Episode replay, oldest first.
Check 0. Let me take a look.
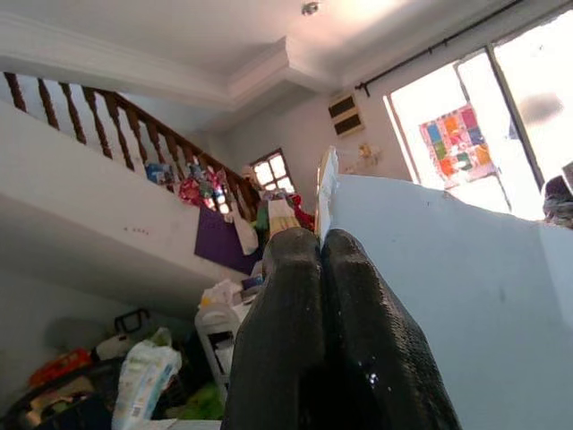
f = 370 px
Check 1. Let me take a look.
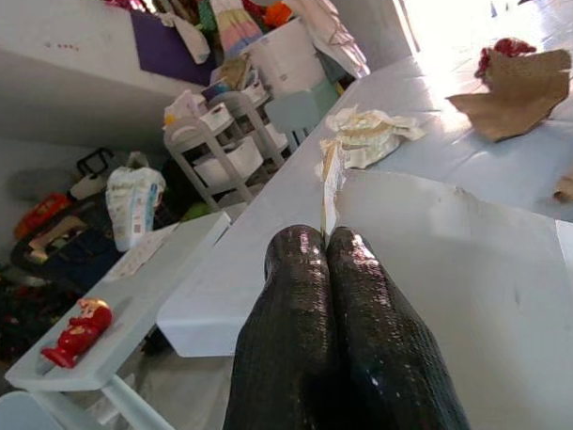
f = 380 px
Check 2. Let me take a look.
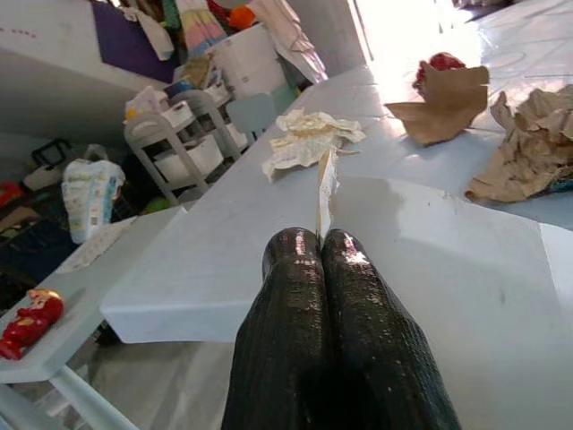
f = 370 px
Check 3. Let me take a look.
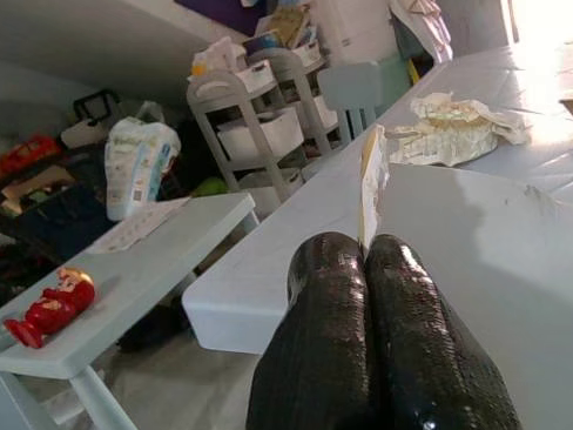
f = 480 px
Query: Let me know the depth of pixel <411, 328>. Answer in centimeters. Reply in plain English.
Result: Maybe 6.3 centimetres.
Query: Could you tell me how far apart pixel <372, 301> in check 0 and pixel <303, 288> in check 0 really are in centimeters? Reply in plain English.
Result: Straight line: 1.2 centimetres.
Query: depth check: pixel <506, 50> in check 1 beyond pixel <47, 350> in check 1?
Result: no
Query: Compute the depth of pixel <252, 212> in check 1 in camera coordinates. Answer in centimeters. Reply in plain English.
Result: Close to 45.6 centimetres.
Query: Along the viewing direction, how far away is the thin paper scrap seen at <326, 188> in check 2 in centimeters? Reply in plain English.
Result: Around 10.2 centimetres.
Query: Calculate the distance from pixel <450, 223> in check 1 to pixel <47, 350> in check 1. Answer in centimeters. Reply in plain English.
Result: I get 114.5 centimetres.
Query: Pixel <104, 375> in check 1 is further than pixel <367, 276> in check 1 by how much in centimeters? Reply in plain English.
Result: 84.3 centimetres farther.
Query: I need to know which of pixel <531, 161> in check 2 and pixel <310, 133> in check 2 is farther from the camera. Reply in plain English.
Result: Pixel <310, 133> in check 2 is farther.
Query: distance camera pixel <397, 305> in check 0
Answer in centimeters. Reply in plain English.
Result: Pixel <397, 305> in check 0 sits about 6.8 centimetres away.
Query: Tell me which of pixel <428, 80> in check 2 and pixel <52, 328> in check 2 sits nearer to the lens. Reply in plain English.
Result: Closer: pixel <428, 80> in check 2
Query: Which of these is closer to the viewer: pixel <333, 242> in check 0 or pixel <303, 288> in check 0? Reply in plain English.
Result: Closer: pixel <303, 288> in check 0
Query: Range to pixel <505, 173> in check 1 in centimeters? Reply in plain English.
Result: It's about 28.3 centimetres away.
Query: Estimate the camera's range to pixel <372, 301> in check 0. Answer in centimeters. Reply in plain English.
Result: Somewhere near 6.5 centimetres.
